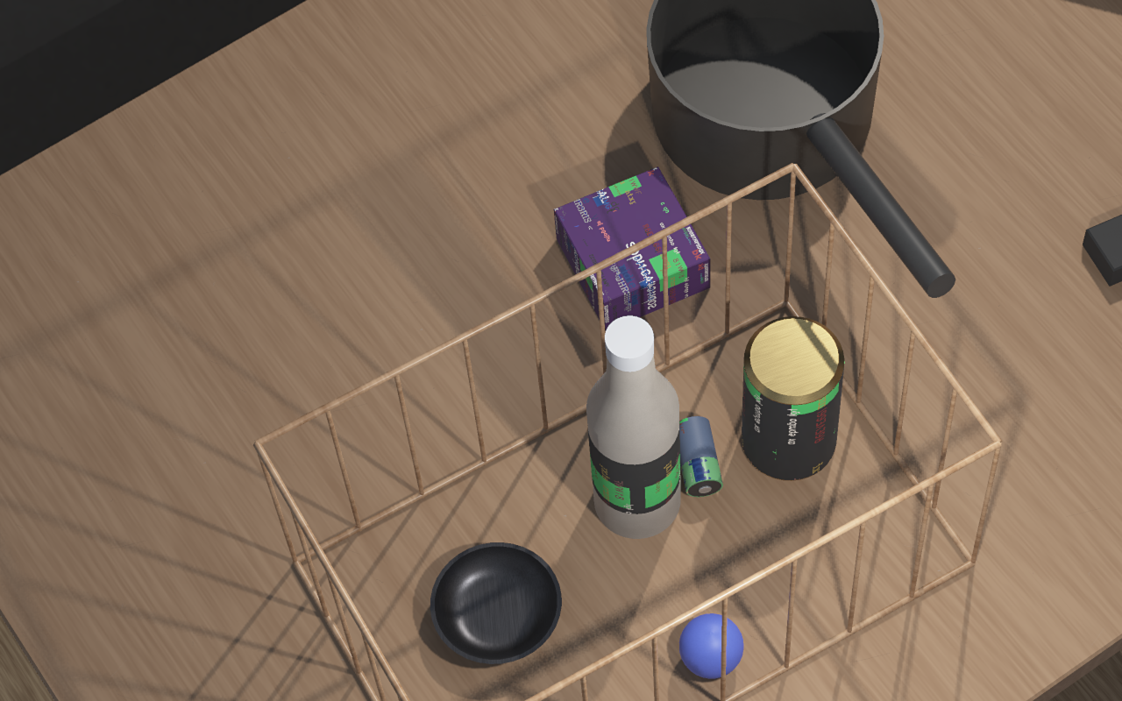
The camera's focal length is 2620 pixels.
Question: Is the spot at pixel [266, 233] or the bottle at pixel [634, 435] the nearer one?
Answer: bottle at pixel [634, 435]

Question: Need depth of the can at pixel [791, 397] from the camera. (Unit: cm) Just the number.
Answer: 170

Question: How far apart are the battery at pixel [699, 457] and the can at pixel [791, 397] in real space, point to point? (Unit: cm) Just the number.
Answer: 11

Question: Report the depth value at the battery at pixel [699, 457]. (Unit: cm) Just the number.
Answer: 179

